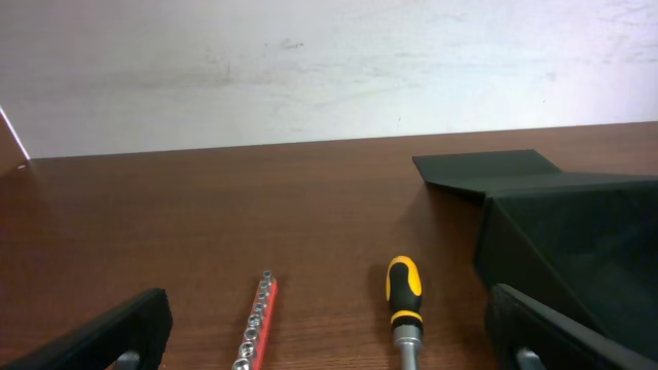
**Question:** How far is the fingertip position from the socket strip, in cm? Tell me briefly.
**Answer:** Looks like 18.9 cm.

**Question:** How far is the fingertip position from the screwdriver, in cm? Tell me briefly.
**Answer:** Looks like 20.9 cm.

